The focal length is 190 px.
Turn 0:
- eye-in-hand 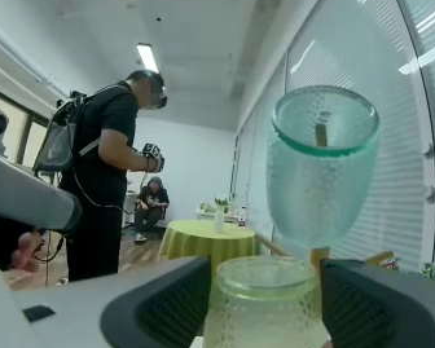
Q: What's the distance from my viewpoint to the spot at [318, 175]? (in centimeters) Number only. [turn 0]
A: 8.1
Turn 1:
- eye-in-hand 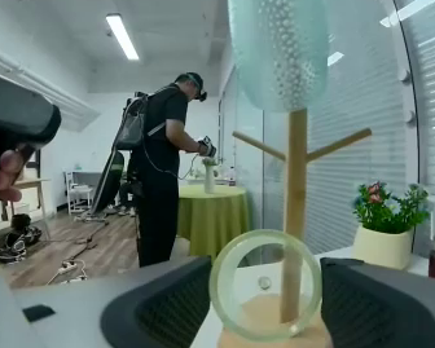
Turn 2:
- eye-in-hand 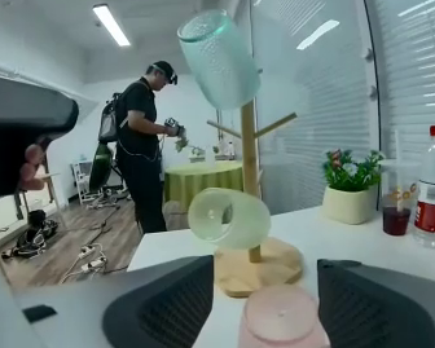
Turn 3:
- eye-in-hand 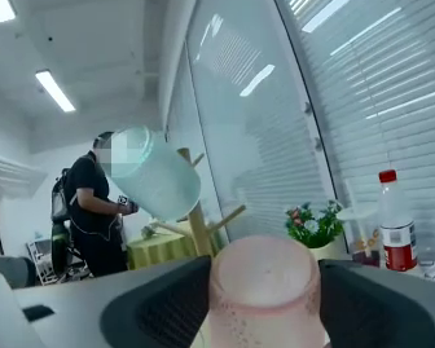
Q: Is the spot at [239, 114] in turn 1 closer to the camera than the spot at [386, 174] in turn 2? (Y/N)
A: N
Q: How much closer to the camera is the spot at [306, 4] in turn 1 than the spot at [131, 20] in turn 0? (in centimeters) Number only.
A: 239.5
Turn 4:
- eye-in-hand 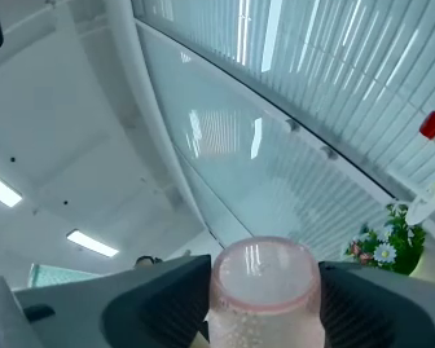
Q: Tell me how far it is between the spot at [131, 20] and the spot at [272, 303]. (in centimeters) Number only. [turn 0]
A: 362.8
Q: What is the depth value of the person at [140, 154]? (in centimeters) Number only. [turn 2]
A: 114.4
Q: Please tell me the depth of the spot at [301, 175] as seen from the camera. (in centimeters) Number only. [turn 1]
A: 17.5
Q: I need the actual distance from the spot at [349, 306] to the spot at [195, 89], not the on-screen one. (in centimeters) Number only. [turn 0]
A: 483.6
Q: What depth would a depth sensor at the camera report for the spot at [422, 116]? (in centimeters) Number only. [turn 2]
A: 27.2
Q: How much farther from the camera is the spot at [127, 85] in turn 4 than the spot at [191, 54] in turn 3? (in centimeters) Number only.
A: 82.6
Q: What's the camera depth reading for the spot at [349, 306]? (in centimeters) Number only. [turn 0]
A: 6.0
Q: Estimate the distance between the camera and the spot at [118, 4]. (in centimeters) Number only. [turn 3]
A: 195.2
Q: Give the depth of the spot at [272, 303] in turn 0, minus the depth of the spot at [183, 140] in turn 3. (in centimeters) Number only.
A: -224.8
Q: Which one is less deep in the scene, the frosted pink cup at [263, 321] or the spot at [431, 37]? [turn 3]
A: frosted pink cup at [263, 321]
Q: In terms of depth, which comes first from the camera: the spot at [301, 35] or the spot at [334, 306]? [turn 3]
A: spot at [334, 306]
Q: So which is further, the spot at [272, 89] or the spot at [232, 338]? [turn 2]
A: spot at [272, 89]
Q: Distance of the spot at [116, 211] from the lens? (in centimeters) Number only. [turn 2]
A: 304.6
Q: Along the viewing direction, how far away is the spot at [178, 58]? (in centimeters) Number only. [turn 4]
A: 80.1
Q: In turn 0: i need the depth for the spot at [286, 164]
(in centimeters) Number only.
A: 9.1
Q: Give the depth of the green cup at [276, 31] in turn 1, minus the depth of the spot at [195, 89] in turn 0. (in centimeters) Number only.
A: -432.9
